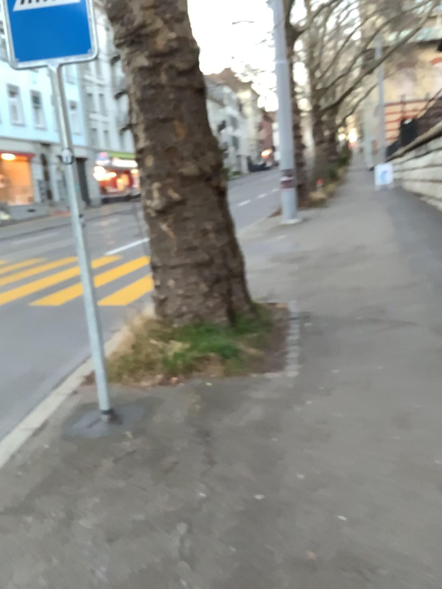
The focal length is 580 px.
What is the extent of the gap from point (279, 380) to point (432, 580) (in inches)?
87.9

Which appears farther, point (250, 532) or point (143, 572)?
point (250, 532)

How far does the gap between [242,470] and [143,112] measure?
3.09 metres

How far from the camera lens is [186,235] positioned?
4973 mm

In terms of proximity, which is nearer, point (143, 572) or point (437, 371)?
point (143, 572)

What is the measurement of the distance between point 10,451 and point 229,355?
1744 mm

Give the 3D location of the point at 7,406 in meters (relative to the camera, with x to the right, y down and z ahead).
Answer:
(-1.70, 0.89, 4.60)

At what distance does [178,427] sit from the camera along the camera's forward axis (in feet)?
11.8

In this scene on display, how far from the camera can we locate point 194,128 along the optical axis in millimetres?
4880

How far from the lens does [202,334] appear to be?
4.59 meters

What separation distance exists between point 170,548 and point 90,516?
1.74ft

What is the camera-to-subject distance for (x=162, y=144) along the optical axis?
15.8ft

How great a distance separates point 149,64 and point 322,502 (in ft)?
12.0

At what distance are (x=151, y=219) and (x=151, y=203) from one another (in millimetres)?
137

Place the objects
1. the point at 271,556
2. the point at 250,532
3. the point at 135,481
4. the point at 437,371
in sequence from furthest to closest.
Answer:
the point at 437,371, the point at 135,481, the point at 250,532, the point at 271,556

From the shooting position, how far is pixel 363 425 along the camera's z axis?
3282mm

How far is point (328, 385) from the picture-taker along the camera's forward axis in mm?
3959

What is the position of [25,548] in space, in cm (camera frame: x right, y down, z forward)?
(-88, 114, 258)

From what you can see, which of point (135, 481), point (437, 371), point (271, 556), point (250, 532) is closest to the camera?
point (271, 556)

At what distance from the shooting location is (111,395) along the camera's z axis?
4.25m

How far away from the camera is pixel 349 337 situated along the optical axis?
484 centimetres

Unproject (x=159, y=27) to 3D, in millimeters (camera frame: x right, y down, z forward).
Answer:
(-492, -2149, 4680)
